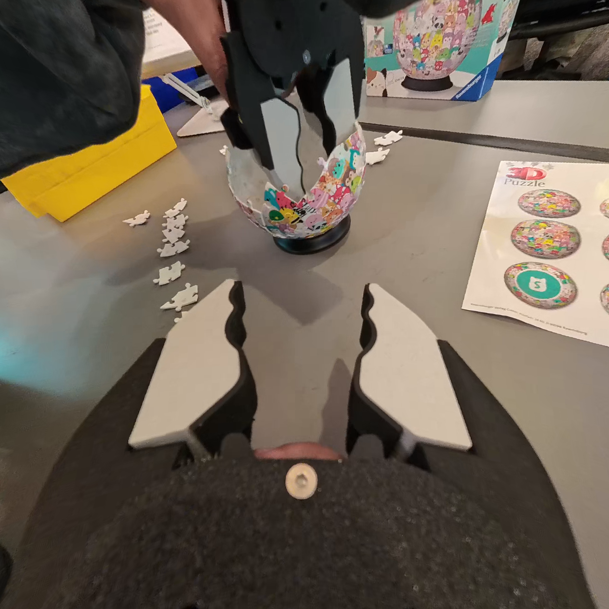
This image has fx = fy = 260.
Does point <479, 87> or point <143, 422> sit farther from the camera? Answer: Point <479, 87>.
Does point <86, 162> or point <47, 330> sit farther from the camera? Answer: Point <86, 162>.
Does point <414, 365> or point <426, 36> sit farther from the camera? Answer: Point <426, 36>.
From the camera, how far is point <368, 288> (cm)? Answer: Roughly 11.8 cm from the viewpoint.
